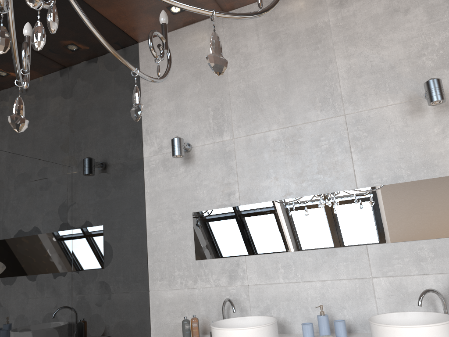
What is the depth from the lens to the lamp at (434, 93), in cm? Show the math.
Edge pixels: (431, 78), (437, 104)
Physical size parallel to the image plane ≈ 17.3 cm
Size in the image = sqrt((437 - 431)^2 + (104 - 78)^2) = 27 px
Focal length ≈ 390 px
Distance from the camera = focal length * physical size / size in the image = 390 * 17.3 / 27 = 249.9 cm
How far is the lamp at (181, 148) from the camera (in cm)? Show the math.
Edge pixels: (177, 136), (177, 157)
Physical size parallel to the image plane ≈ 17.3 cm
Size in the image = 157 - 136 = 21 px
Distance from the camera = focal length * physical size / size in the image = 390 * 17.3 / 21 = 321.3 cm
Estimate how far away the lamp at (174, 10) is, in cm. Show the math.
Edge pixels: (166, 7), (183, 11)
Physical size parallel to the image plane ≈ 14.3 cm
Size in the image = sqrt((183 - 166)^2 + (11 - 7)^2) = 17 px
Distance from the camera = focal length * physical size / size in the image = 390 * 14.3 / 17 = 328.1 cm
